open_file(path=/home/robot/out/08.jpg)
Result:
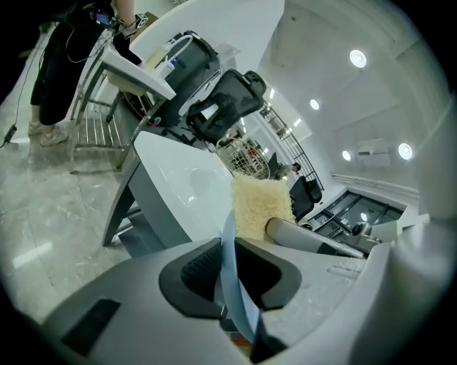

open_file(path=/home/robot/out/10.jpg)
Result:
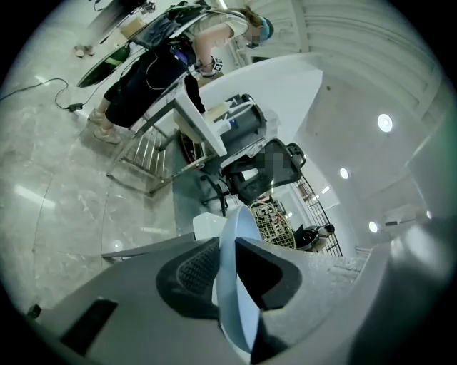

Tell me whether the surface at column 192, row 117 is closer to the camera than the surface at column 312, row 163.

Yes

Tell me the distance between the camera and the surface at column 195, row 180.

Approximately 4.1 feet

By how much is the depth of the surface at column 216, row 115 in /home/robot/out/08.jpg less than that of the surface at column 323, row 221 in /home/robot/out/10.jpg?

11.5 feet

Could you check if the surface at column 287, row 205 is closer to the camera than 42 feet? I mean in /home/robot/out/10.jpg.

Yes

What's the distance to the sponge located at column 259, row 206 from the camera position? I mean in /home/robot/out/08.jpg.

Approximately 0.4 feet

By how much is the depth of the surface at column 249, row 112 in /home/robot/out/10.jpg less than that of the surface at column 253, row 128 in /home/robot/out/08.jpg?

14.5 feet

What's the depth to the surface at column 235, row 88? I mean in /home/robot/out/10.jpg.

Approximately 3.7 feet

